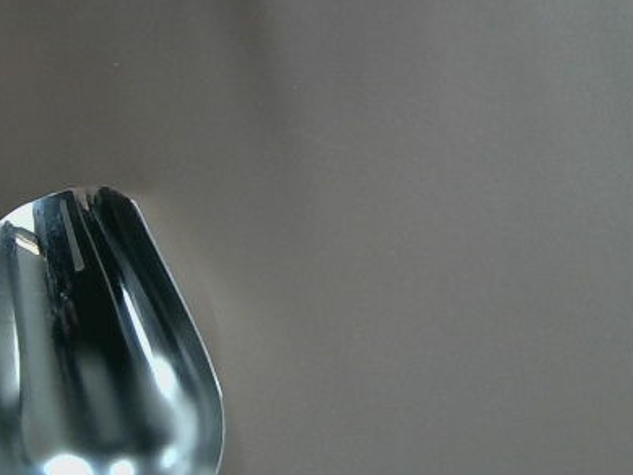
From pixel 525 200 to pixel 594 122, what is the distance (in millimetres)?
46

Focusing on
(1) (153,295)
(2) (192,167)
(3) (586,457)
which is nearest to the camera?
(1) (153,295)

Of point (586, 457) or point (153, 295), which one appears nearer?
point (153, 295)

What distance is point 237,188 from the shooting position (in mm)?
330

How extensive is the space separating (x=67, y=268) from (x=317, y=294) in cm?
10.8

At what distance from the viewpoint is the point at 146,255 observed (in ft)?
1.011

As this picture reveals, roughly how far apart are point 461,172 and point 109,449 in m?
0.190

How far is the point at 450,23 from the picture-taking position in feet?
1.083

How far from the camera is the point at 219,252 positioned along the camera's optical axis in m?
0.331

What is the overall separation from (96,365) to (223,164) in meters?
0.100

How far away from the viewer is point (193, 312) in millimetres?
333

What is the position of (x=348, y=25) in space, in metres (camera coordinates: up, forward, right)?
(0.094, 0.327, 0.014)

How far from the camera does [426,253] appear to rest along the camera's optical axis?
338 millimetres

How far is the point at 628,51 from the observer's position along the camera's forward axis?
0.336 metres

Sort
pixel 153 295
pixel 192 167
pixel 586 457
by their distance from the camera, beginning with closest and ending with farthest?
1. pixel 153 295
2. pixel 192 167
3. pixel 586 457

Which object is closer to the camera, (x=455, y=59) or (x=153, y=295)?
(x=153, y=295)

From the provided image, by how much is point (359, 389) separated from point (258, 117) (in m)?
0.129

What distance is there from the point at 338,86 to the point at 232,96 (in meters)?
0.047

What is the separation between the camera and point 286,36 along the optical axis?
32.6 cm

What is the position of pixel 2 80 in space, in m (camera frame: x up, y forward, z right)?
(0.069, 0.318, -0.138)

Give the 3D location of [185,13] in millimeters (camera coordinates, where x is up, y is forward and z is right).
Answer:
(99, 321, -57)

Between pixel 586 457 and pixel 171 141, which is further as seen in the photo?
pixel 586 457

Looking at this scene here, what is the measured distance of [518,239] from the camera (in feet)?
1.116
